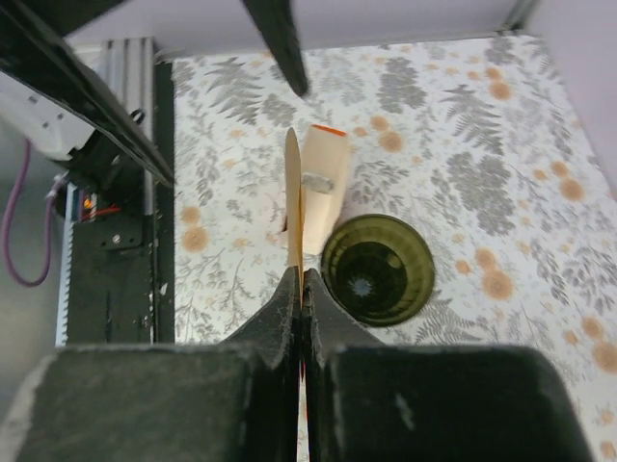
Q: From this vantage point, how far off is point (547, 171) in millimetres?
A: approximately 624 mm
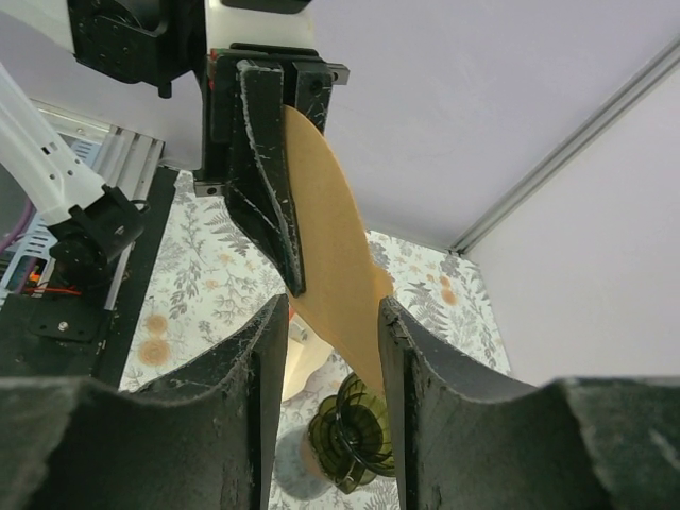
Q: From this vantage point, how far off is point (428, 61) in millimetres?
A: approximately 684 mm
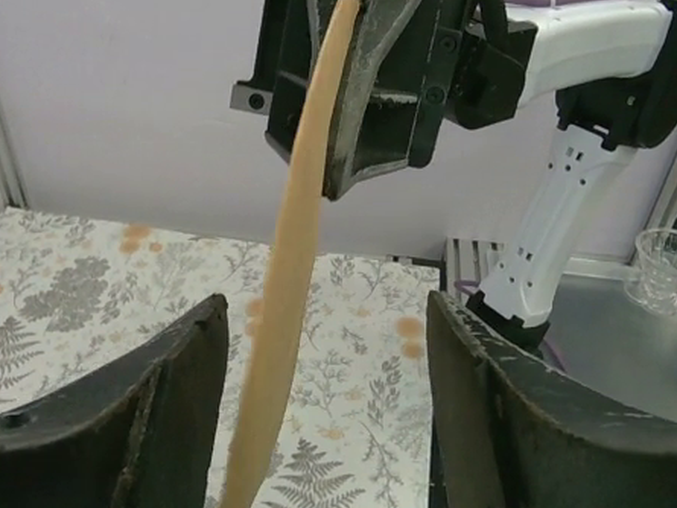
Q: From this vantage point, how far off is point (134, 307) in millimetres?
A: approximately 798 mm
